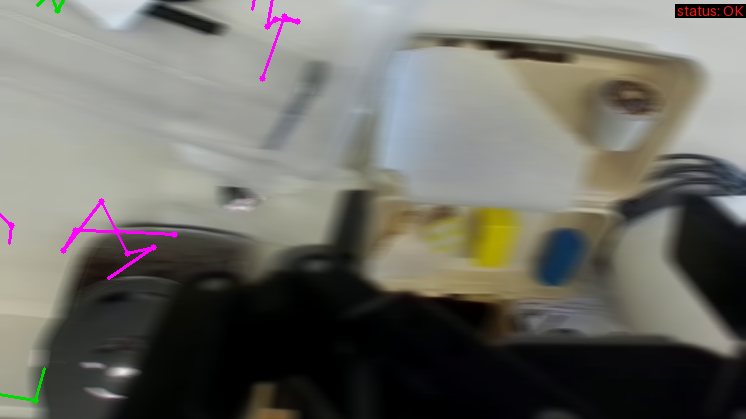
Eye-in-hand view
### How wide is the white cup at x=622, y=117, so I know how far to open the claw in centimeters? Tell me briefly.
It's about 4.3 cm across.

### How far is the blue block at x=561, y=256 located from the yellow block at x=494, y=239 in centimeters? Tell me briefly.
Best guess: 8.0 cm.

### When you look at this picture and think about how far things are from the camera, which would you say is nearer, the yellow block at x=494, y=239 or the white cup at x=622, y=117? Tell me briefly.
The white cup is closer.

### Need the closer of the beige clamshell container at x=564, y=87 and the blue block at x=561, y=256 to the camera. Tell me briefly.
The beige clamshell container, I think.

